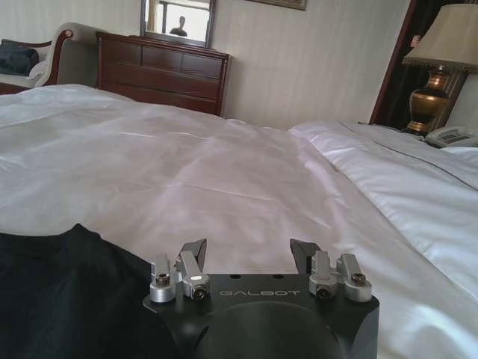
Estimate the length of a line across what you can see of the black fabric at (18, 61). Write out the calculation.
True size ≈ 24.9 cm
Opposite edges: (17, 74), (20, 46)
Size in the image = sqrt((20 - 17)^2 + (74 - 46)^2) = 28 px
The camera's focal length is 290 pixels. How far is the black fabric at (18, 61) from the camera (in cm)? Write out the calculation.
Depth = focal length * true size / size in the image = 290 * 24.9 / 28 = 257.9 cm
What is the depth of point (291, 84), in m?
3.033
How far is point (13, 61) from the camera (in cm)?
254.8
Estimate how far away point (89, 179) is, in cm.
47.3
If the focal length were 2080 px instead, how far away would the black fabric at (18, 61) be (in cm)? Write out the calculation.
Depth = focal length * true size / size in the image = 2080 * 24.9 / 28 = 1849.7 cm
